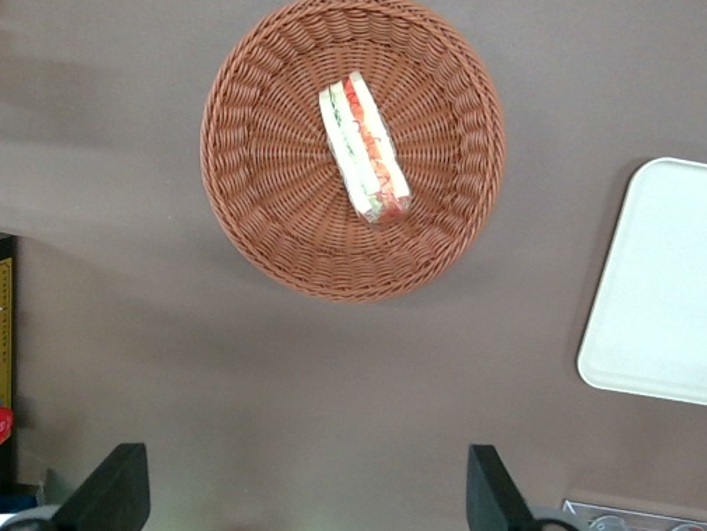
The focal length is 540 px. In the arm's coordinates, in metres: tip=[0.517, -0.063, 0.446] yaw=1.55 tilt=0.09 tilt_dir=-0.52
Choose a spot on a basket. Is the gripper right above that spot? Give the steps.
Basket: pixel (284, 212)
Where the gripper would land: (355, 231)
Offset right in the picture: about -0.074 m
Offset up in the picture: about 0.020 m
Picture right, in the arm's axes = (cos(yaw), sin(yaw)) = (cos(1.55), sin(1.55)) = (0.021, 1.000)
Picture up, in the arm's axes = (-sin(yaw), cos(yaw)) = (-1.000, 0.021)
Move = offset right * picture right + offset up * picture up = -0.074 * (0.021, 1.000) + 0.020 * (-1.000, 0.021) = (-0.022, -0.074) m
Goal = tip + move = (0.517, -0.063) + (-0.022, -0.074) = (0.495, -0.137) m
Length of the move = sqrt((-0.022)^2 + (-0.074)^2) = 0.077 m
Lined up (within 0.02 m)? 0.077 >= 0.02, so no
